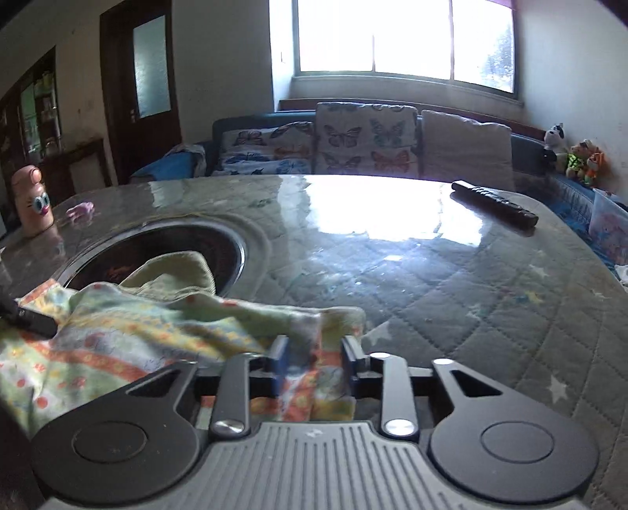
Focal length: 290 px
I want to know how far the dark remote control is from the camera. (Unit: m) Answer in a sentence. Not visible? Then just say "not visible".

The estimated depth of the dark remote control from the camera is 0.384 m.

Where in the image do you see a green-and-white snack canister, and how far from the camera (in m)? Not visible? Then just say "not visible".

not visible

